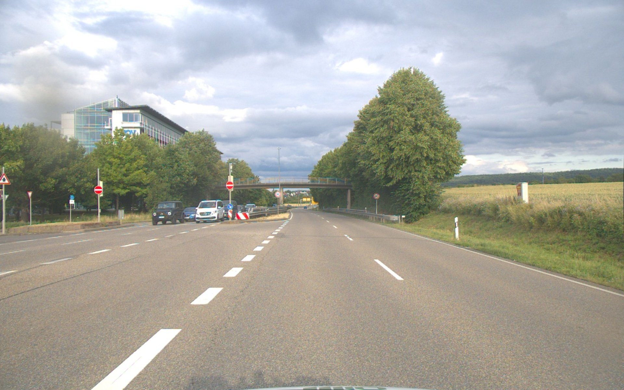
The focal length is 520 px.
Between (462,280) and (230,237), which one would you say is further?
(230,237)

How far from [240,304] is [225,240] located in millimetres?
14104

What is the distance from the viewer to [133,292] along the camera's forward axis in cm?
901

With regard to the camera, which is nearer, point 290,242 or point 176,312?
point 176,312

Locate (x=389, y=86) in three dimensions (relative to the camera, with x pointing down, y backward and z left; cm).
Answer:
(-925, -4823, -665)

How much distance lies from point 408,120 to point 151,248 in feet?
101

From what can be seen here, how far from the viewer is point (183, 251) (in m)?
17.0

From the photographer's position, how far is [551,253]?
17.2 m

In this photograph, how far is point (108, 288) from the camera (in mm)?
9612

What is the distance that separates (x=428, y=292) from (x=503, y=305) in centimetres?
146

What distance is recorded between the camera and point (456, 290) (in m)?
9.63

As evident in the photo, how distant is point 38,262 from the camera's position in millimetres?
14694

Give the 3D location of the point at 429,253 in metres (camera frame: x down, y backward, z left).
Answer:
(1.87, -16.79, -3.59)

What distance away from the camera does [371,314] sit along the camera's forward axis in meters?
7.38

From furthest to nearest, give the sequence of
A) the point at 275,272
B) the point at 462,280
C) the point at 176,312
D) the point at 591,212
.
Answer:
1. the point at 591,212
2. the point at 275,272
3. the point at 462,280
4. the point at 176,312

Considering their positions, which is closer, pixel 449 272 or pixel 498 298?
pixel 498 298

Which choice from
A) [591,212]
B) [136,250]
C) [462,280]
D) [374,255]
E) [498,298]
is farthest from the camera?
[591,212]

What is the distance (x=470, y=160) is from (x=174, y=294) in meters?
40.3

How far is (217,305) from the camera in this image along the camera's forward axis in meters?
8.01

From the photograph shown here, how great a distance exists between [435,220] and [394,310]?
33421 mm

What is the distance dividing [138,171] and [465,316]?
242 feet

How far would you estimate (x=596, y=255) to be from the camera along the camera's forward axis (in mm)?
17140

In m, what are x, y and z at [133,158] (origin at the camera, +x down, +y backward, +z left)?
(-4.63, -75.16, 26.38)
